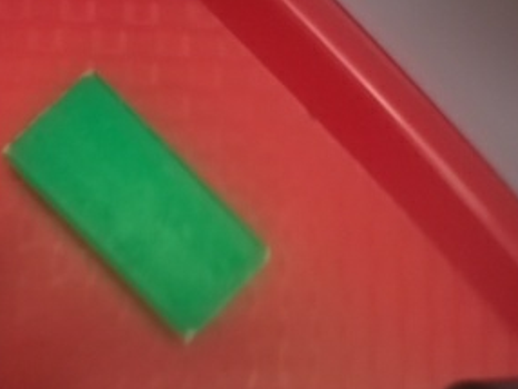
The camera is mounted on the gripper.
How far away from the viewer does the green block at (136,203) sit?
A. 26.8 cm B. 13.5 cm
B
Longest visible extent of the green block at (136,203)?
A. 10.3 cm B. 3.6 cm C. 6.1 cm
C
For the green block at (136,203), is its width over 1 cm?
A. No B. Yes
B
